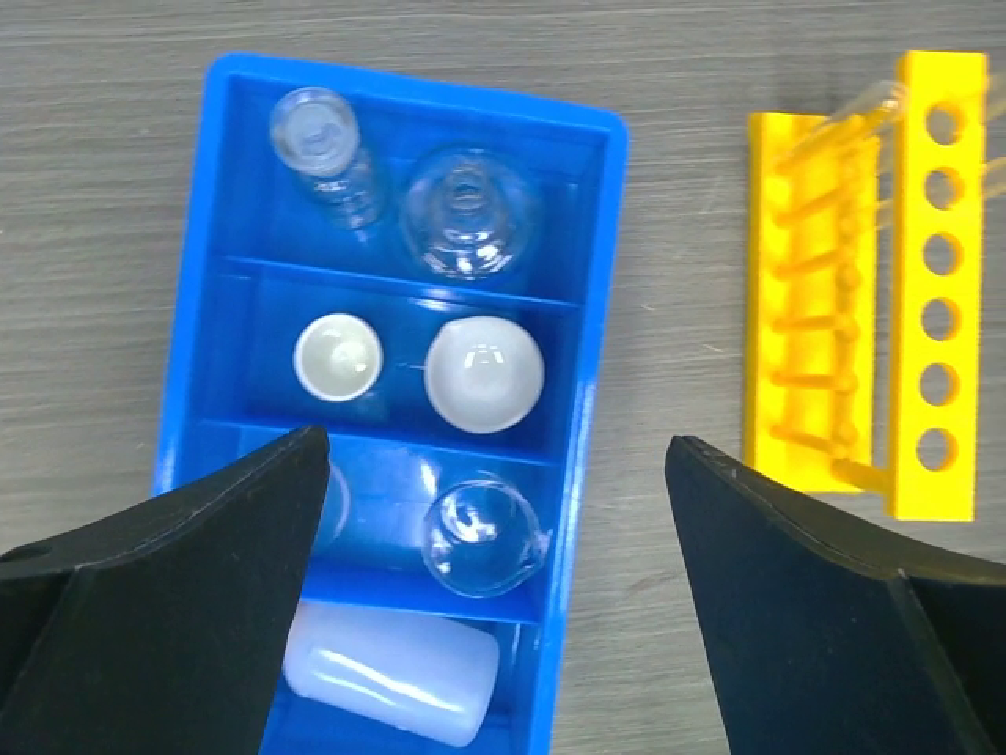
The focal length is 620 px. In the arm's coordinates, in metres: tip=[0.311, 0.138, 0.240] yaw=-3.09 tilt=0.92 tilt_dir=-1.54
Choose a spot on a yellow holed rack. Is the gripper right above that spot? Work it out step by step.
Yellow holed rack: pixel (797, 384)
Where the gripper would land: (487, 423)
Offset right in the picture ~ 0.171 m
Offset up in the picture ~ 0.023 m
Picture right, in the arm's axes = (cos(yaw), sin(yaw)) = (cos(-3.09), sin(-3.09)) = (-0.999, -0.052)
Picture up, in the arm's axes = (-sin(yaw), cos(yaw)) = (0.052, -0.999)
Move = offset right * picture right + offset up * picture up = 0.171 * (-0.999, -0.052) + 0.023 * (0.052, -0.999) = (-0.170, -0.032) m
New position = tip + move = (0.311, 0.138) + (-0.170, -0.032) = (0.141, 0.106) m
Length of the move = sqrt((-0.170)**2 + (-0.032)**2) = 0.173 m
Lined up (within 0.02 m)? 0.173 >= 0.02, so no
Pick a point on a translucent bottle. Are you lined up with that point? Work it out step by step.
Translucent bottle: pixel (312, 125)
Where the gripper would land: (487, 423)
Offset right in the picture ~ -0.081 m
Offset up in the picture ~ 0.135 m
Picture right, in the arm's axes = (cos(yaw), sin(yaw)) = (cos(-3.09), sin(-3.09)) = (-0.999, -0.052)
Picture up, in the arm's axes = (-sin(yaw), cos(yaw)) = (0.052, -0.999)
Move = offset right * picture right + offset up * picture up = -0.081 * (-0.999, -0.052) + 0.135 * (0.052, -0.999) = (0.088, -0.131) m
New position = tip + move = (0.311, 0.138) + (0.088, -0.131) = (0.399, 0.007) m
Length of the move = sqrt(0.088**2 + (-0.131)**2) = 0.158 m
Lined up (within 0.02 m)? 0.158 >= 0.02, so no
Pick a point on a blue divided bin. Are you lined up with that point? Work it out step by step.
Blue divided bin: pixel (268, 266)
Where the gripper would land: (487, 423)
Offset right in the picture ~ -0.112 m
Offset up in the picture ~ 0.080 m
Picture right, in the arm's axes = (cos(yaw), sin(yaw)) = (cos(-3.09), sin(-3.09)) = (-0.999, -0.052)
Picture up, in the arm's axes = (-sin(yaw), cos(yaw)) = (0.052, -0.999)
Move = offset right * picture right + offset up * picture up = -0.112 * (-0.999, -0.052) + 0.080 * (0.052, -0.999) = (0.116, -0.074) m
New position = tip + move = (0.311, 0.138) + (0.116, -0.074) = (0.427, 0.064) m
Length of the move = sqrt(0.116**2 + (-0.074)**2) = 0.138 m
Lined up (within 0.02 m)? 0.138 >= 0.02, so no
